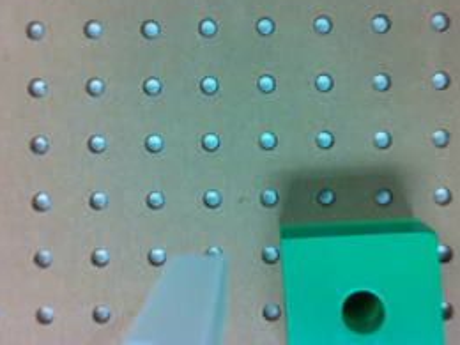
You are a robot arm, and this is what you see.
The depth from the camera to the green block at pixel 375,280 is 0.203 m.
